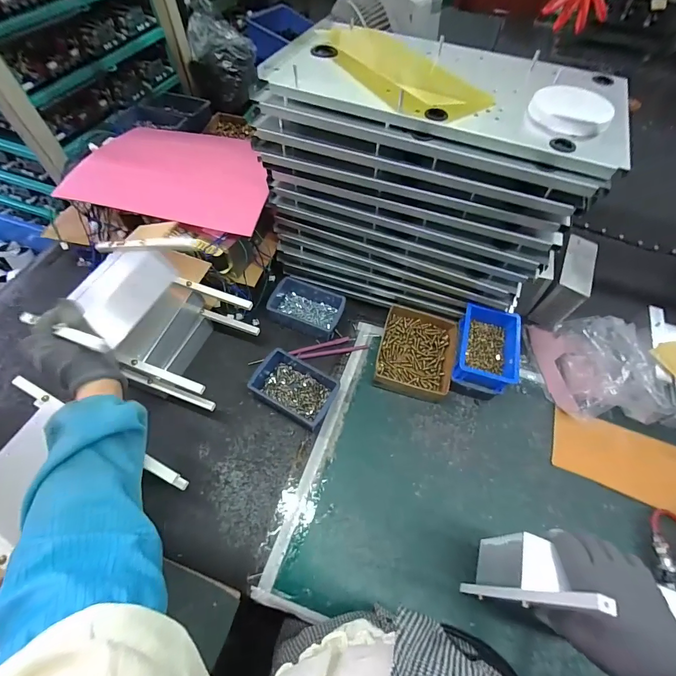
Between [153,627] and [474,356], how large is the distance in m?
0.567

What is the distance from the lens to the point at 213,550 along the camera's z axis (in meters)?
0.504

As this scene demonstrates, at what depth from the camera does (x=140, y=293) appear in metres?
0.508

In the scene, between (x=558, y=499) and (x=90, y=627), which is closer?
(x=90, y=627)

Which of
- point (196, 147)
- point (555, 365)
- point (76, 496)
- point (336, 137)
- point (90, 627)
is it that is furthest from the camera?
point (196, 147)

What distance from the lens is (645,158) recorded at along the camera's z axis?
1327 mm

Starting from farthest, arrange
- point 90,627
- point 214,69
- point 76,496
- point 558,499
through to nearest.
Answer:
1. point 214,69
2. point 558,499
3. point 76,496
4. point 90,627

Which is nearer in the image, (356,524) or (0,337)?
(356,524)

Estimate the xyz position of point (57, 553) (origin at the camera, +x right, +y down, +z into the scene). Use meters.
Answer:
(-0.227, 0.174, 0.274)

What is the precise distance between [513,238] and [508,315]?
0.162 m

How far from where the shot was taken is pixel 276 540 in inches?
20.25

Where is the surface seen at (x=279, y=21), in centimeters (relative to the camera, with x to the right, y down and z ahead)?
(-23.2, -125.1, 133.9)

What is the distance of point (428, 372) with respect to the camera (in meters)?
0.655

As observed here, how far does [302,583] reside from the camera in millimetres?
485

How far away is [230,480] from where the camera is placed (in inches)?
21.92

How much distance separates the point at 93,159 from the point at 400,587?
3.104 feet

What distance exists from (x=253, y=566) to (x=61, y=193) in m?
0.714

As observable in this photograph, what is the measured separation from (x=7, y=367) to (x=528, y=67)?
1059 millimetres

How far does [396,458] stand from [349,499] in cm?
10.4

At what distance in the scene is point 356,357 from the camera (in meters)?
0.687

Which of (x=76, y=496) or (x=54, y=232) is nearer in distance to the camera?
(x=76, y=496)

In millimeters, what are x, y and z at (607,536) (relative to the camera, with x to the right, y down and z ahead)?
(429, 317, 541)

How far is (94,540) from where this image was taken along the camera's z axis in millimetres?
289
